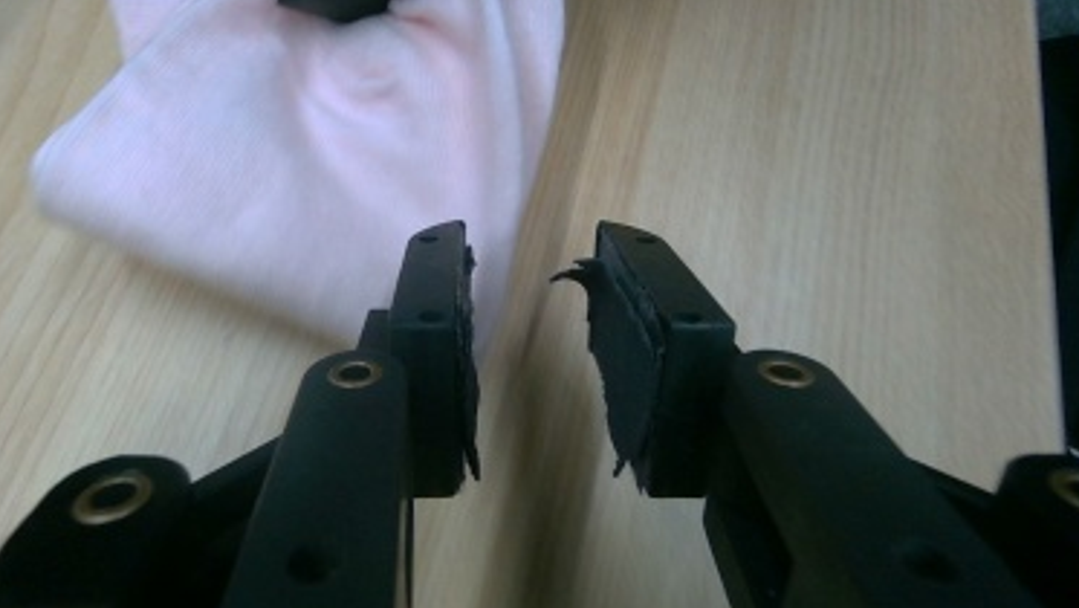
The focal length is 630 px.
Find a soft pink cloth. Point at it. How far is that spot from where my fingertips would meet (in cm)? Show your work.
Where the fingertips would meet: at (542, 297), depth ≈ 11.2 cm
Soft pink cloth: at (287, 134), depth ≈ 11.9 cm
Forward = object depth - fingertip depth = 11.9 - 11.2 = 0.7 cm
Right of the fingertips ≈ -4.8 cm
Down from the fingertips ≈ -3.1 cm
Total distance = √(forward² + right² + down²) = √(0.7² + (-4.8)² + (-3.1)²) = 5.8 cm
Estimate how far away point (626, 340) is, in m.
0.083
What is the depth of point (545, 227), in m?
0.129
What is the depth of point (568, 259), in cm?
12.7
